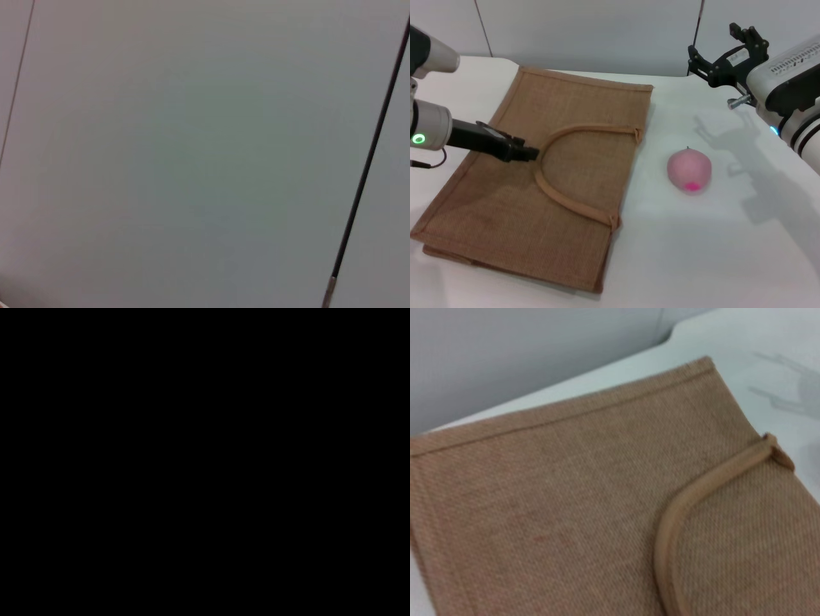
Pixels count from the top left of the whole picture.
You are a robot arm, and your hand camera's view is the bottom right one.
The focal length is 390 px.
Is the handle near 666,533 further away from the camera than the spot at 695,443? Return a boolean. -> False
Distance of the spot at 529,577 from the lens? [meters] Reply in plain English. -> The distance from the camera to the spot at 529,577 is 0.181 meters.
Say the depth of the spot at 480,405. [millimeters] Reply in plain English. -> The spot at 480,405 is at a depth of 318 millimeters.
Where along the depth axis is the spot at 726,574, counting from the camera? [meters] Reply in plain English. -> The range from the camera to the spot at 726,574 is 0.204 meters.
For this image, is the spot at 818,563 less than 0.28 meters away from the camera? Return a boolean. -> True
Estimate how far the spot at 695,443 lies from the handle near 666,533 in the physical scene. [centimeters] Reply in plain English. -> The spot at 695,443 lies at a distance from the handle near 666,533 of about 7.3 centimeters.
